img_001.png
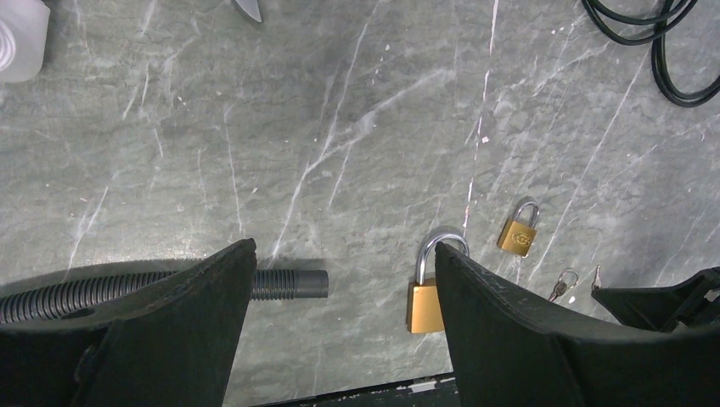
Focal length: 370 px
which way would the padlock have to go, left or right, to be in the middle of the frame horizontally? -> Left
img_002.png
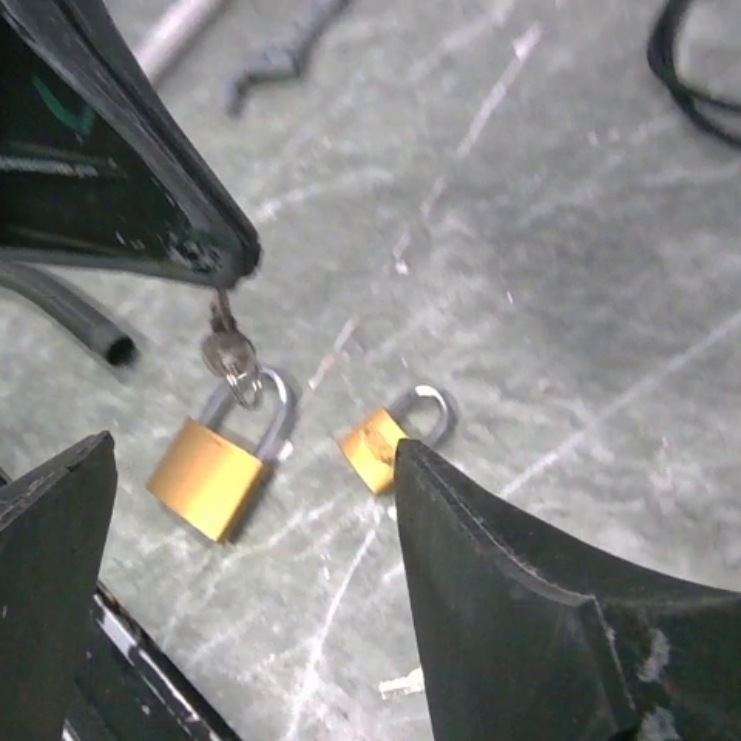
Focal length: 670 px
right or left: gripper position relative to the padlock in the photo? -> Right
